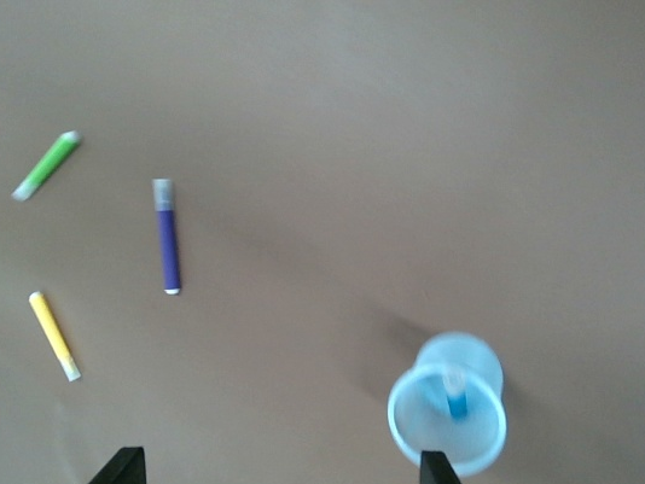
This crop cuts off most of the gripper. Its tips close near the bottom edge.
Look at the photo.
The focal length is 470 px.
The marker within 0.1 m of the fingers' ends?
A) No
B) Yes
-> A)
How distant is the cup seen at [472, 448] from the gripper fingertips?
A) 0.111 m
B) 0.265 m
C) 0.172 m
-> B)
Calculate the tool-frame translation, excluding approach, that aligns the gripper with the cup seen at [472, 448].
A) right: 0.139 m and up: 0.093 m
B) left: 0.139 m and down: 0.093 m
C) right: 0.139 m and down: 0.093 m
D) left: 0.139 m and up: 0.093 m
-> C)
